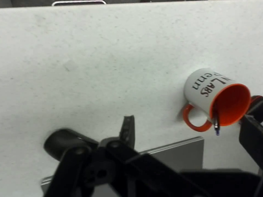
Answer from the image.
1. Guess how far the mug near 200,85 is from the lens.
Approximately 36.7 cm
2. Given the surface at 50,102 and the surface at 138,171, return the one closer to the camera.
The surface at 138,171
3. Say the depth of the surface at 211,73.
Approximately 37.7 cm
4. Say the depth of the surface at 90,51.
Approximately 34.5 cm
5. depth from camera for the surface at 24,97
Approximately 35.0 cm
6. So how far away from us is the surface at 12,31 in this picture?
Approximately 31.0 cm
7. Check whether the distance from the camera to the surface at 179,110 exceeds 70 cm.
No
